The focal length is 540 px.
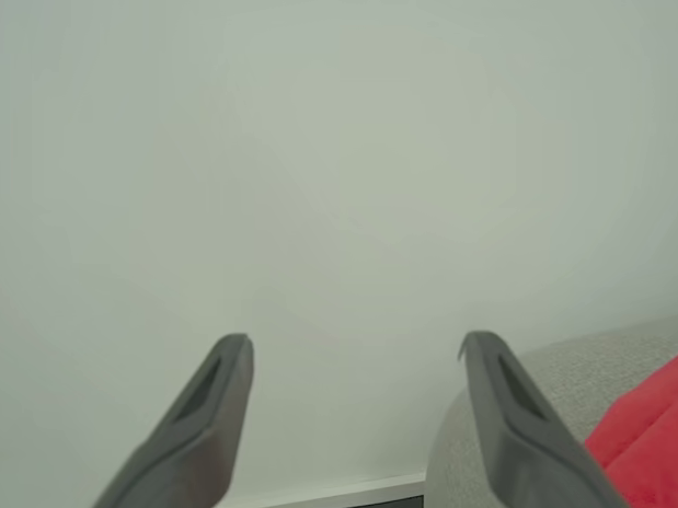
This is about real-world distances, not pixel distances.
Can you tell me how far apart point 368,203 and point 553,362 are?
20.3 cm

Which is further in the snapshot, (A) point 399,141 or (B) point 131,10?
(A) point 399,141

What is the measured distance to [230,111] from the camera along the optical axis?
427 mm

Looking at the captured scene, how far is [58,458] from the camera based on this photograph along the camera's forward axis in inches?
21.12

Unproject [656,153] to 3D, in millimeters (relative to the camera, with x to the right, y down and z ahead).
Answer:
(271, -85, 467)

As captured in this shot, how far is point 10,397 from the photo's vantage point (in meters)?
0.505

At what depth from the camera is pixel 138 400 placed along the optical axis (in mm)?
519

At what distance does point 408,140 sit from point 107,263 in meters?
0.273

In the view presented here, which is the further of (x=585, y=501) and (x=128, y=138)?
(x=128, y=138)

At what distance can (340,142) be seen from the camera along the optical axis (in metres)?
0.443

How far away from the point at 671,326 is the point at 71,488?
0.580 meters

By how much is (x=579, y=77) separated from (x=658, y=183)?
12.5 centimetres

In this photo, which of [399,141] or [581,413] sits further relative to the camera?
[399,141]

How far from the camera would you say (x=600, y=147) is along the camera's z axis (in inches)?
18.14

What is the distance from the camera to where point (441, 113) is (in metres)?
0.441

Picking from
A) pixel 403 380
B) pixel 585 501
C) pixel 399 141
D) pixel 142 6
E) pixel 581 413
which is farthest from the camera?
pixel 403 380

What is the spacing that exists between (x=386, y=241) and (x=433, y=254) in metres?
0.045

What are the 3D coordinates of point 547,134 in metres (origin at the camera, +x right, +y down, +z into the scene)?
(0.171, -0.098, 0.454)

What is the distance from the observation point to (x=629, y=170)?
0.470 m

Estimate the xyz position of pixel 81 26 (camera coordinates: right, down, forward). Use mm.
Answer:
(-183, -161, 397)

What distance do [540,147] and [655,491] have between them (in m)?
0.339

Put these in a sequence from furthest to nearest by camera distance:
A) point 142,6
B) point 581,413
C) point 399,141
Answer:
1. point 399,141
2. point 142,6
3. point 581,413

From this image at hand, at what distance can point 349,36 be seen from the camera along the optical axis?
0.414m
